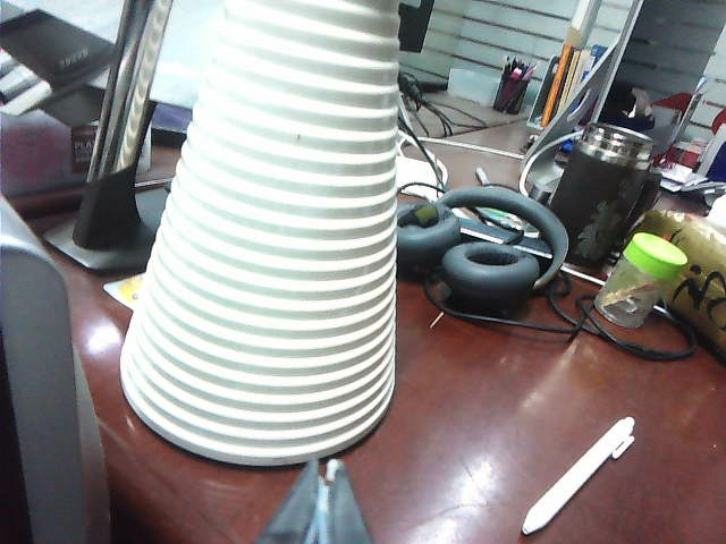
Q: Say which is nearer to the lens: the steel-and-black mug at pixel (596, 193) or the tall white ribbed cone at pixel (273, 227).
A: The tall white ribbed cone is closest.
Q: Length of the straight line joining the white pen at pixel (579, 477) and the green-lidded jar at pixel (641, 278)?
A: Best guess: 24.4 cm.
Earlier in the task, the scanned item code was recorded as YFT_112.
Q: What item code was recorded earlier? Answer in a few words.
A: YFT_112
Q: Is the green-lidded jar at pixel (641, 278) or the white pen at pixel (579, 477) the nearer one?
A: The white pen is in front.
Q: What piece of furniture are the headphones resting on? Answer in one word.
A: Desk
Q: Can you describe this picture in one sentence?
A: A large white ribbed object stands on a glossy reddish-brown desk cluttered with headphones, a pen, a small jar, a dark flask and cables, with a gripper tip at the bottom edge.
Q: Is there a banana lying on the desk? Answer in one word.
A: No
Q: What is the distance between the camera and the spot at pixel (342, 166)?
A: Estimated at 23.9 cm.
